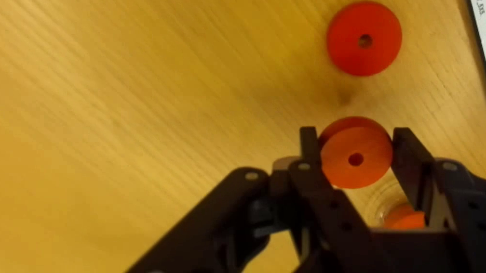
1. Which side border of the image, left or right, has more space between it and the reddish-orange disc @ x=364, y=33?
left
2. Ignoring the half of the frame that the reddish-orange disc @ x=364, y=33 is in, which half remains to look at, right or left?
left
